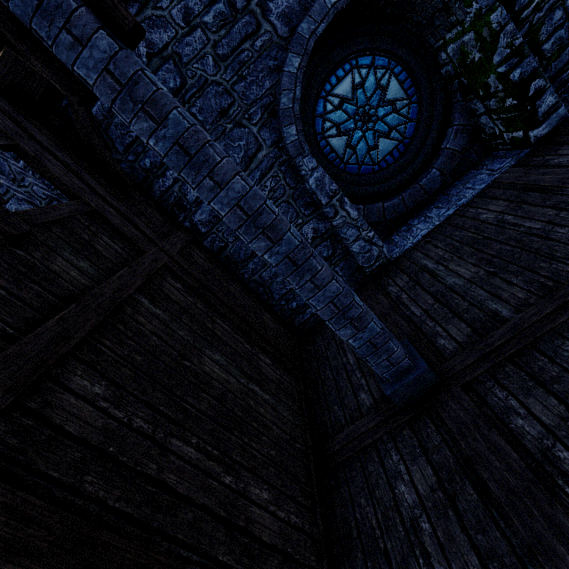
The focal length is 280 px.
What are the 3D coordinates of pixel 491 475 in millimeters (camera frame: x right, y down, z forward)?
(1638, 1511, 2254)

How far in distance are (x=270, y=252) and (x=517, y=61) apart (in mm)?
4875

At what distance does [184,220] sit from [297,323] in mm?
2975

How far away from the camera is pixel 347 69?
525 centimetres

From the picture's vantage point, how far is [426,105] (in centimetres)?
546

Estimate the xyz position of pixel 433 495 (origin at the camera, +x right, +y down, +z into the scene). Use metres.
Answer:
(1.29, 1.82, 2.46)

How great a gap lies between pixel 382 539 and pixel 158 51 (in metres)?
6.45

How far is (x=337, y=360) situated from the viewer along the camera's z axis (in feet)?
15.2

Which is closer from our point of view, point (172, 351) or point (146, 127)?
point (146, 127)

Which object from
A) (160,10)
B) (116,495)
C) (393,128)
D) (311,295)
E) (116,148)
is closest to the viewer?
(116,495)

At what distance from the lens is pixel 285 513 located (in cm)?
249

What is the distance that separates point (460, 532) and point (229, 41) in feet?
20.1

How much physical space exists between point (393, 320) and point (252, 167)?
3.35 meters

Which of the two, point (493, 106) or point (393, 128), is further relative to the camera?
point (393, 128)

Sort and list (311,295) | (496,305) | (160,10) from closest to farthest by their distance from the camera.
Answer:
(311,295)
(496,305)
(160,10)

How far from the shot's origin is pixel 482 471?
2309 mm

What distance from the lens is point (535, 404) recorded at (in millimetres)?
2393

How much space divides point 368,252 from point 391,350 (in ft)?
8.50

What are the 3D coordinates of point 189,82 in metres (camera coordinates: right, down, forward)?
(-1.43, -3.05, 4.29)

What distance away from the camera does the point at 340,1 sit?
3918 mm

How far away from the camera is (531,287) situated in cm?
313

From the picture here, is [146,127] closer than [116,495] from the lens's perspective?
No

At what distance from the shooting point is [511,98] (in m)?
4.41
